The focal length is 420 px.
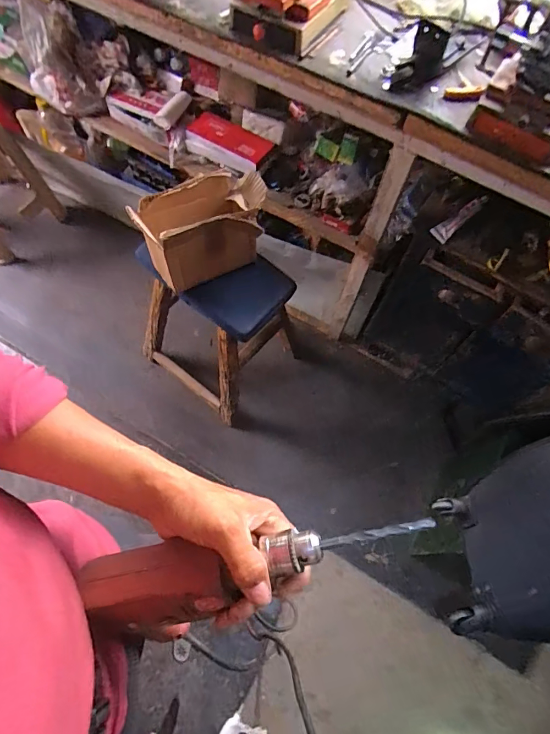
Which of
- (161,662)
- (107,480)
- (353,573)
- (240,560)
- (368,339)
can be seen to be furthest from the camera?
(368,339)

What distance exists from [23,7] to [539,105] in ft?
4.019

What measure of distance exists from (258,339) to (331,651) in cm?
79.4

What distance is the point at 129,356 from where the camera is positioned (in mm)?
1318

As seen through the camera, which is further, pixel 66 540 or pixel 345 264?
pixel 345 264

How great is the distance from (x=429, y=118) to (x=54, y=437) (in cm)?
71.2

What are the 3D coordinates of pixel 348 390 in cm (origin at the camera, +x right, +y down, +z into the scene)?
(22.1, 7.0, 126.6)

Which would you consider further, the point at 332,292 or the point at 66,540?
the point at 332,292

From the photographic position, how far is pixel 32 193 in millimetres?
1364

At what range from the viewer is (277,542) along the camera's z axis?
32.3 centimetres

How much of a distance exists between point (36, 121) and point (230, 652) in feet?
5.450

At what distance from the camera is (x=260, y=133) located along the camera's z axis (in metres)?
1.057

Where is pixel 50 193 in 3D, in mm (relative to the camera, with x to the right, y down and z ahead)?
(-735, -569, 1379)

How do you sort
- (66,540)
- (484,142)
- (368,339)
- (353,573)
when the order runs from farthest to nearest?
(368,339) → (353,573) → (484,142) → (66,540)

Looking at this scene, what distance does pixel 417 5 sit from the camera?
0.762 m

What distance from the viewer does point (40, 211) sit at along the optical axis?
54.46 inches

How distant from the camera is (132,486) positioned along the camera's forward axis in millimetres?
330

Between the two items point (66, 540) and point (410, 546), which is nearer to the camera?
point (66, 540)

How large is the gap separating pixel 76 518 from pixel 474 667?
109.0 centimetres

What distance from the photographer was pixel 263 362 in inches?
50.81

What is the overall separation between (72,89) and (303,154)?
0.632 m

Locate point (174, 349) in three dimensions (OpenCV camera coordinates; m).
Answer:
(-0.295, -0.052, 1.230)

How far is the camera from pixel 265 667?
40.75 inches
